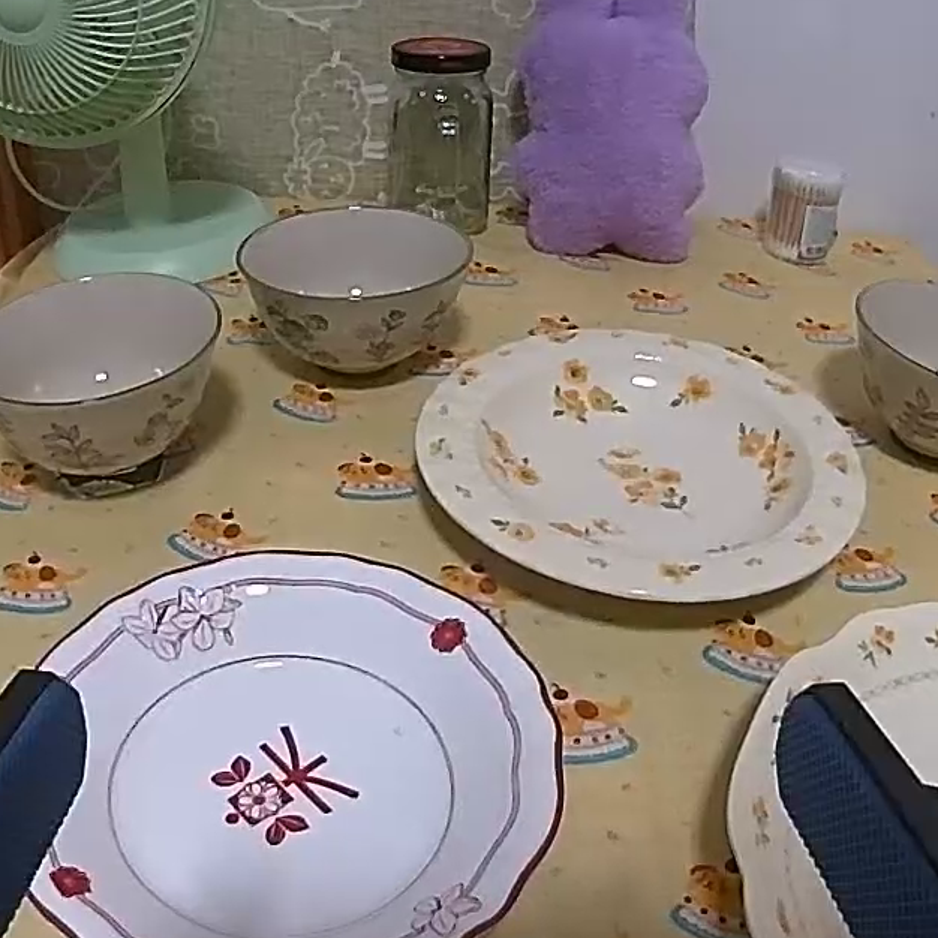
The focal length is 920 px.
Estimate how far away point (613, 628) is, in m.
0.360
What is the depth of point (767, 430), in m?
0.439
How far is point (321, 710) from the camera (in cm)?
31.5
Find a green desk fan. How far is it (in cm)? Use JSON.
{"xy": [60, 23], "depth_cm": 46.4}
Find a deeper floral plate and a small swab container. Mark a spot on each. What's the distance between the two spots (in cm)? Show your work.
Deeper floral plate: pixel (637, 465), depth ≈ 44.4 cm
Small swab container: pixel (806, 210), depth ≈ 64.8 cm
Gap in the image plane ≈ 26.1 cm
Depth gap = 64.8 − 44.4 = 20.4 cm
Straight-line distance = √(gap in the image plane² + depth gap²) = √(26.1² + 20.4²) = 33.1 cm
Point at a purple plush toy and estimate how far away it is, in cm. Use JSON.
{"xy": [615, 128], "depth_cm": 61.5}
